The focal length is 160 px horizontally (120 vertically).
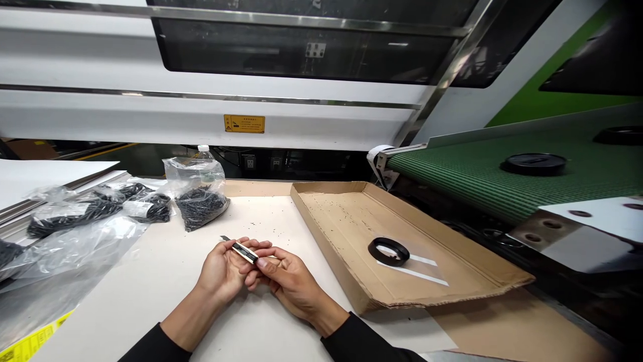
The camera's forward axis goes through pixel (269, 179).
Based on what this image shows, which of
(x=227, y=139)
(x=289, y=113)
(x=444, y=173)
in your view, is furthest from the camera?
(x=227, y=139)

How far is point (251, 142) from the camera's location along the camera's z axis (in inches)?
25.52

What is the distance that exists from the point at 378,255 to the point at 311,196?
293 millimetres

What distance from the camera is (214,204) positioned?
43.4 cm

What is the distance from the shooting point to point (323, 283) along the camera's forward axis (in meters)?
0.299

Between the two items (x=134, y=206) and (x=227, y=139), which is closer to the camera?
(x=134, y=206)

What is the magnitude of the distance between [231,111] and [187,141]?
0.849ft

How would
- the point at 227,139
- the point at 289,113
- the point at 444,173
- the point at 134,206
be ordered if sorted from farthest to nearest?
the point at 227,139 → the point at 289,113 → the point at 134,206 → the point at 444,173

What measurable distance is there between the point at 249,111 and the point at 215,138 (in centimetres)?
19.5

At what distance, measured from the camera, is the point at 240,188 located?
65.2 cm

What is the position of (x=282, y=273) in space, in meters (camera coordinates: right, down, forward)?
(0.020, 0.191, 0.243)

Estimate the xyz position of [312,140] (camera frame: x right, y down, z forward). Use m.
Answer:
(0.171, -0.204, 0.629)

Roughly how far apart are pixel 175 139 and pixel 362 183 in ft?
2.607

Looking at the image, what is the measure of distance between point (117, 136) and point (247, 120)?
0.546m

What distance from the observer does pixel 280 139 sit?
2.078ft

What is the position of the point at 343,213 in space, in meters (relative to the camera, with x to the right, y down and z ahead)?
(0.240, 0.145, 0.517)

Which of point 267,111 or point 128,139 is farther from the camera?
point 128,139

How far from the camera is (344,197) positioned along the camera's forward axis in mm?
604

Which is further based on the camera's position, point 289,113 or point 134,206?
point 289,113

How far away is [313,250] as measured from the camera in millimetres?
368

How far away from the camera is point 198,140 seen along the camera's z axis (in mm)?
658

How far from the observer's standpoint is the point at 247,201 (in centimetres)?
55.6

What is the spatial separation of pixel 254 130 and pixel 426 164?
53.5cm
